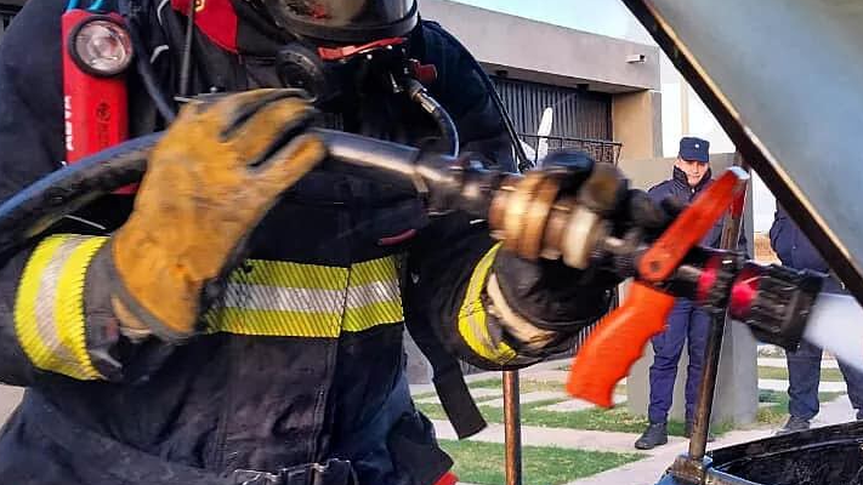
> Okay, the black firefighter jacket versus the leather glove at (204, 205): which one's closer to the camera?
the leather glove
